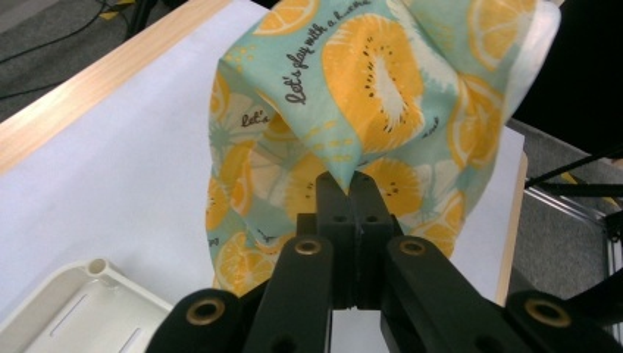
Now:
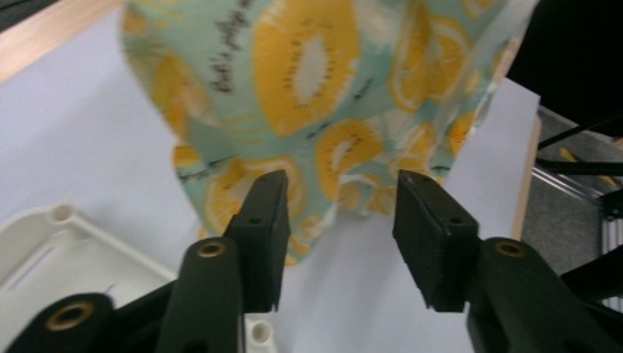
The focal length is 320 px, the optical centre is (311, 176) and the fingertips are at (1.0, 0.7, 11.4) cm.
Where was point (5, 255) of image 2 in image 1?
[47, 304]
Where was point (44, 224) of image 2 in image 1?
[80, 275]
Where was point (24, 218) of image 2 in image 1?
[64, 272]
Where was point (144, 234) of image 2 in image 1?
[164, 281]
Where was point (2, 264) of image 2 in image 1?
[44, 312]
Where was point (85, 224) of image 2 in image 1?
[115, 275]
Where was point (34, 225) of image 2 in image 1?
[71, 277]
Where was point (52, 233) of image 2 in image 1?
[85, 281]
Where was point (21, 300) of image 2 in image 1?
[59, 344]
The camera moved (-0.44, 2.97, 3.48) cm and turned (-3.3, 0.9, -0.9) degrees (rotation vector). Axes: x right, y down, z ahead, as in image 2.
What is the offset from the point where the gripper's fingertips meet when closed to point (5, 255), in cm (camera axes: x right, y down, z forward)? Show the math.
Same point in image 1: (47, 304)
Lens distortion: small
Without the rotation = (47, 304) rotated by (3.3, -0.9, 0.9) degrees = (42, 280)
Disparity in x = 42 - 5 = 37 px
Pixels from centre = 42 - 311 = -269 px
Depth = (focal length * move right - pixels from centre * move ahead) / disparity = (320 * (-0.44) - (-269) * 3.48) / 37 = (-140.8 - (-936.12)) / 37 = 795.32 / 37 = 21.5 cm
Right of the camera ≈ -20.8 cm
Down from the camera ≈ 5.3 cm
From the fingertips = (right, down, depth) - fingertips = (-20.8, 5.3, 21.5) - (1.0, 0.7, 11.4) = (-21.8, 4.6, 10.1) cm
Between the fingers? no
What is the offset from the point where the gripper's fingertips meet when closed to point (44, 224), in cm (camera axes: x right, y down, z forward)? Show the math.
Same point in image 1: (80, 275)
Lens distortion: small
Without the rotation = (80, 275) rotated by (3.3, -0.9, 0.9) degrees = (75, 253)
Disparity in x = 75 - 44 = 31 px
Pixels from centre = 75 - 311 = -236 px
Depth = (focal length * move right - pixels from centre * move ahead) / disparity = (320 * (-0.44) - (-236) * 3.48) / 31 = (-140.8 - (-821.28)) / 31 = 680.48 / 31 = 22.0 cm
Right of the camera ≈ -18.6 cm
Down from the camera ≈ 3.3 cm
From the fingertips = (right, down, depth) - fingertips = (-18.6, 3.3, 22.0) - (1.0, 0.7, 11.4) = (-19.6, 2.6, 10.6) cm
Between the fingers? no
